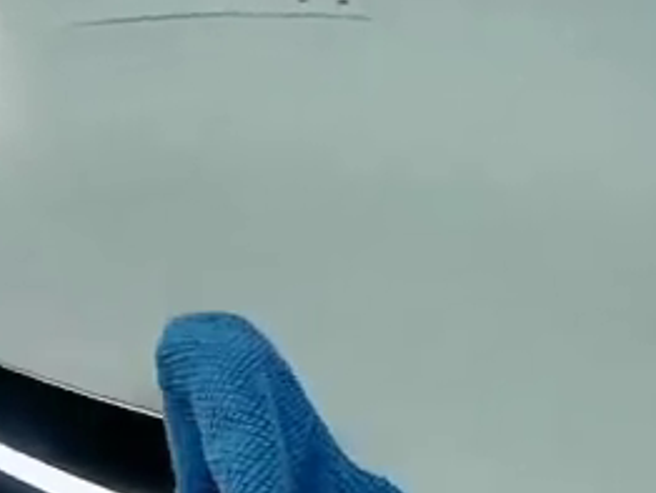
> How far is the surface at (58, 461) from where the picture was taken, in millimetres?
142 millimetres
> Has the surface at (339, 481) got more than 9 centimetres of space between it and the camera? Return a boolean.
true
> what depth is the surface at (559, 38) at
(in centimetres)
37.9 centimetres
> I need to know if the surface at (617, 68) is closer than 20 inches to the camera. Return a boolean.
true
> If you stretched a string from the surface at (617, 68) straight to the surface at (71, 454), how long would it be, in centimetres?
42.2 centimetres
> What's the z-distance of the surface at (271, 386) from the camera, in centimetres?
12.3 centimetres
